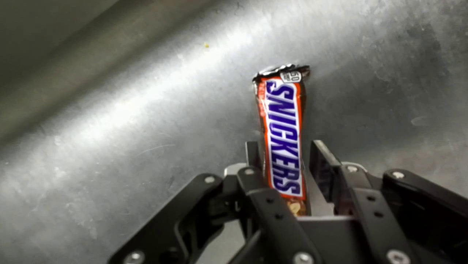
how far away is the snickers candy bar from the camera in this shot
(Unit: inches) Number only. 7
